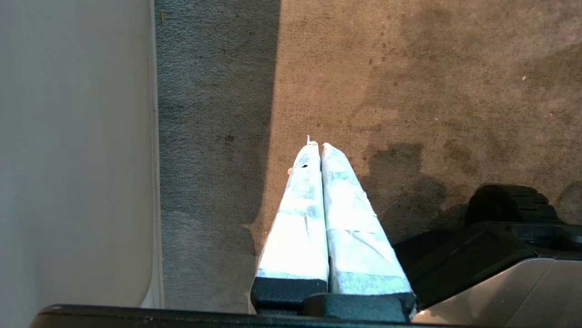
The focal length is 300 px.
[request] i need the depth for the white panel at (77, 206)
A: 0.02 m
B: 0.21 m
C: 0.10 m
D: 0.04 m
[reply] B
